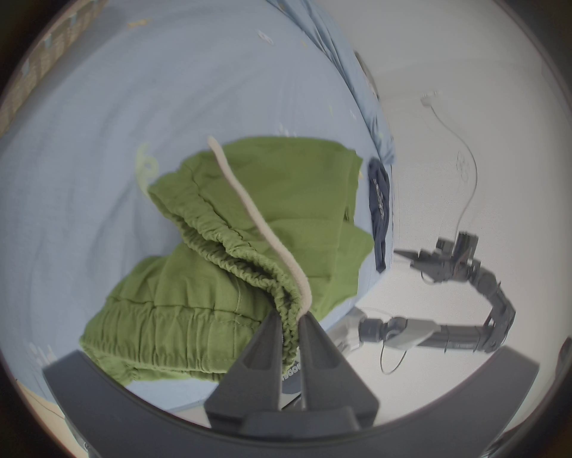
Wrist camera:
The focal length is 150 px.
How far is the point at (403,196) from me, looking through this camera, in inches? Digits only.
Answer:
37.0
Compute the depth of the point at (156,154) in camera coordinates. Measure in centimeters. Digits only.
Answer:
10.6
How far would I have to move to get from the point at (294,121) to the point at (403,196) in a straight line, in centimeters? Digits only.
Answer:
109.5
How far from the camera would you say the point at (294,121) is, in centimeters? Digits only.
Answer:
23.8
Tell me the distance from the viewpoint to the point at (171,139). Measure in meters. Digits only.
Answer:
0.114
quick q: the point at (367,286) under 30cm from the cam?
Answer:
no
